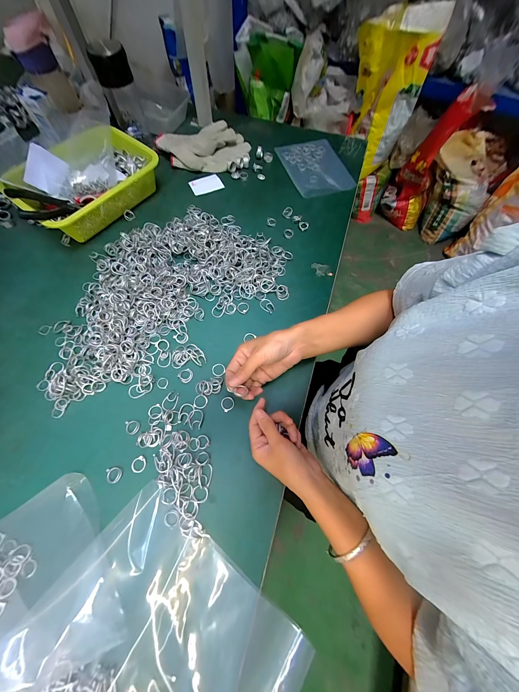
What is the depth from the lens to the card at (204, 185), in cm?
58.1
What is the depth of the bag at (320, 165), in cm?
60.4
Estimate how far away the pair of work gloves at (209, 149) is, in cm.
61.0
